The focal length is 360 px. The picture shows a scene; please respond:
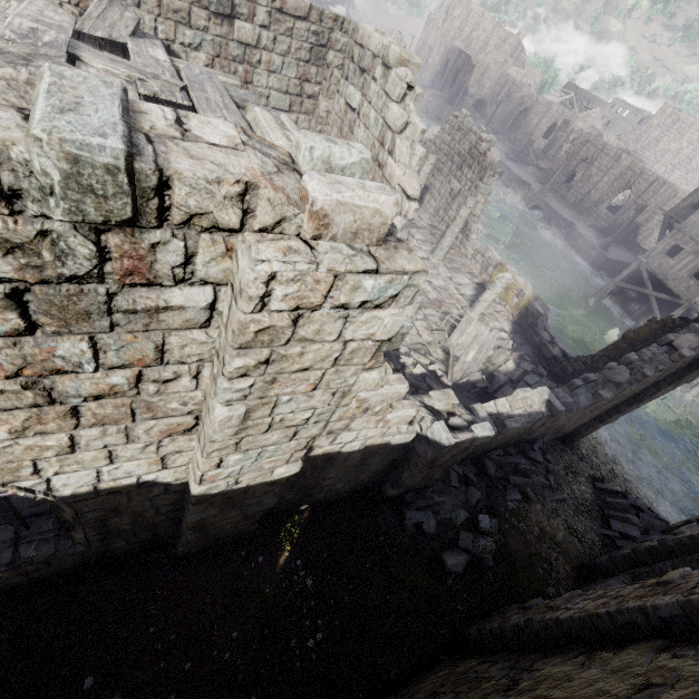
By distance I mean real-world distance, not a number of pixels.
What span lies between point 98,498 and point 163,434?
1573 mm

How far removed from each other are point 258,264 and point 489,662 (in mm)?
7671

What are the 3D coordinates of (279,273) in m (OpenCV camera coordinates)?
(-0.40, -0.44, 2.05)

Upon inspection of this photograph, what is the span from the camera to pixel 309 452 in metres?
5.55

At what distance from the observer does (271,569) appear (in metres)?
7.34

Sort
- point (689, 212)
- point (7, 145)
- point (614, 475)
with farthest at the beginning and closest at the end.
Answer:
1. point (689, 212)
2. point (614, 475)
3. point (7, 145)

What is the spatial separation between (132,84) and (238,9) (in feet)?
18.6

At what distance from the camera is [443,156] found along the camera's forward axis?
65.6 ft

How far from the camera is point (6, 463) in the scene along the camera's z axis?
10.1 ft

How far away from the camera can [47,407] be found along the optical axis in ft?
8.90

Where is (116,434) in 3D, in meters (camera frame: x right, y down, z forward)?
(-2.15, 0.78, 3.30)

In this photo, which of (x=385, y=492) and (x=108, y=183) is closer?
(x=108, y=183)

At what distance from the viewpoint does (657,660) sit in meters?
3.85

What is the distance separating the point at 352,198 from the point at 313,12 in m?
10.3

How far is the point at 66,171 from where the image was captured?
1519mm

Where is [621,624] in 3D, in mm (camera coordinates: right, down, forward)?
(3688, 3732, 4825)

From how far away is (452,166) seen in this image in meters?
19.5

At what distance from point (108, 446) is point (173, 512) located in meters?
2.60

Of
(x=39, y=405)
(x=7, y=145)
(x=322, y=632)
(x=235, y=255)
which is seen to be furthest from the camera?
(x=322, y=632)

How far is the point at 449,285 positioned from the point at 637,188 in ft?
114

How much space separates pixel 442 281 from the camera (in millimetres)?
16584

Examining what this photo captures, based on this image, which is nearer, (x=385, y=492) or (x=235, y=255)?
(x=235, y=255)

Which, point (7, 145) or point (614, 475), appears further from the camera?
point (614, 475)
